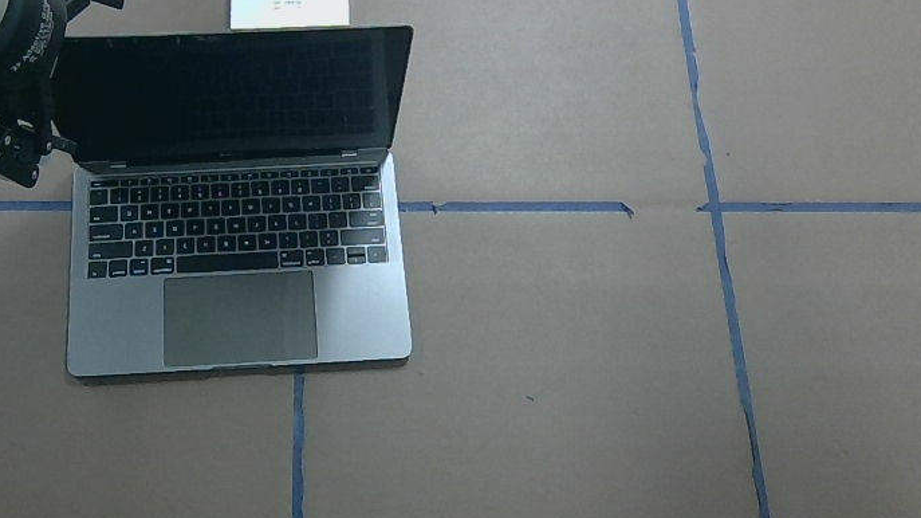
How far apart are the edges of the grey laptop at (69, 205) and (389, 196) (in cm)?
30.3
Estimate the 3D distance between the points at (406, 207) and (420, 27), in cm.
21.3
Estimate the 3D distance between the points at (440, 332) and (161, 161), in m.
0.31
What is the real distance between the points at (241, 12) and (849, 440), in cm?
69.7
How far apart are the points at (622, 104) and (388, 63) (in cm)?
24.1
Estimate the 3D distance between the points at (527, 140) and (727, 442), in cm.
34.0
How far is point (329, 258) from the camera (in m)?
0.87
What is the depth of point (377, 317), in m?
0.85
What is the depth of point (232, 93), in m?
0.93
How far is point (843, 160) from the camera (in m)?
0.92
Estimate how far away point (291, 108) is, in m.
0.92
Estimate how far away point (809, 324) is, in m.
0.86
